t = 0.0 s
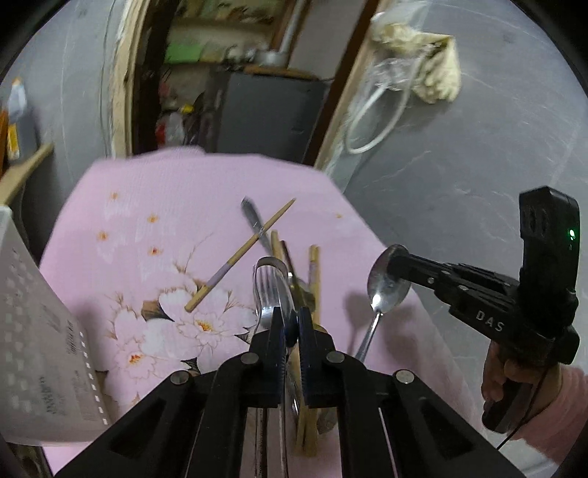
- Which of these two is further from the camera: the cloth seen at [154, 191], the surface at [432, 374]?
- the cloth seen at [154, 191]
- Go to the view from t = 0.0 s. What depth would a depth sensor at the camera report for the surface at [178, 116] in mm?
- 1175 mm
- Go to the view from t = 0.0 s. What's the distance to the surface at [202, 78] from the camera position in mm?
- 1241 mm
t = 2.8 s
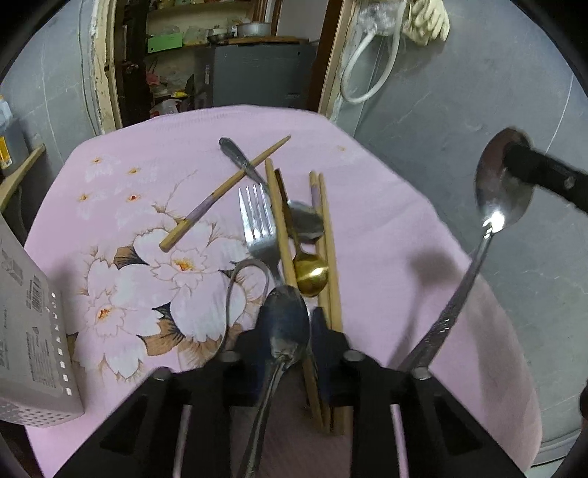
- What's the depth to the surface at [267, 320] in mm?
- 105 mm
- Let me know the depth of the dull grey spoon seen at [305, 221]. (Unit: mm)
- 182 mm
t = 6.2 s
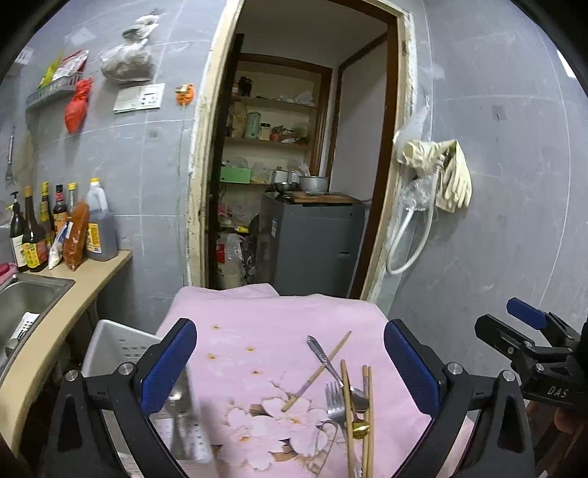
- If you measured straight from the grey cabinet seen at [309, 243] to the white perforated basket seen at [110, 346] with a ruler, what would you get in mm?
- 1072 mm
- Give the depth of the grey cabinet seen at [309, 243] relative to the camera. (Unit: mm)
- 1167 mm
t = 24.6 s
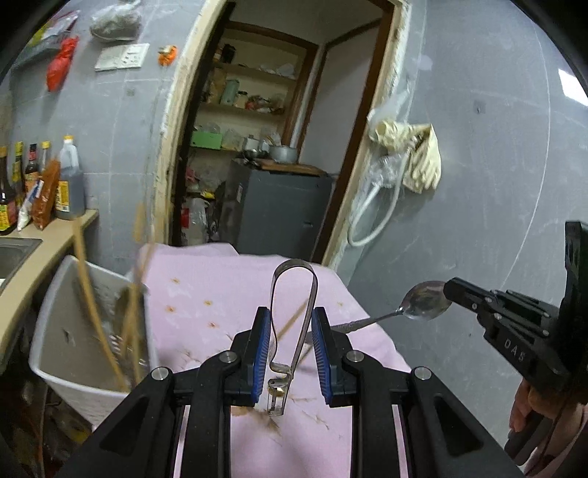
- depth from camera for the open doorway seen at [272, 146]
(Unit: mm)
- 1306 mm
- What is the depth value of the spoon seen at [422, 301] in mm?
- 177 mm
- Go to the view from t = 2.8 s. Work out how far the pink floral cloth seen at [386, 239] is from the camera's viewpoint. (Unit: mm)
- 192 mm
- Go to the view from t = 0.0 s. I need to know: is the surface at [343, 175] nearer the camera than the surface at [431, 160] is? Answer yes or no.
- no
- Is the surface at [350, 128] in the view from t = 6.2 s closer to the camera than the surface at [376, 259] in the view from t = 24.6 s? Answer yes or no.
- no
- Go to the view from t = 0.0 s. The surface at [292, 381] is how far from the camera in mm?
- 159 mm
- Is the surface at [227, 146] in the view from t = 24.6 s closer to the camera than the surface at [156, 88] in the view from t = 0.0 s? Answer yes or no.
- no
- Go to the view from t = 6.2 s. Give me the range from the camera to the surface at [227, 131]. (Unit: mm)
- 1622 mm
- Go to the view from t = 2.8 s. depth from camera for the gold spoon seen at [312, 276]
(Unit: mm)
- 148 mm
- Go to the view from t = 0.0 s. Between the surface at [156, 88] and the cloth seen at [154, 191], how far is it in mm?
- 1184 mm
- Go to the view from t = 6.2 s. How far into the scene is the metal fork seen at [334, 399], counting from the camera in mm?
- 278 mm
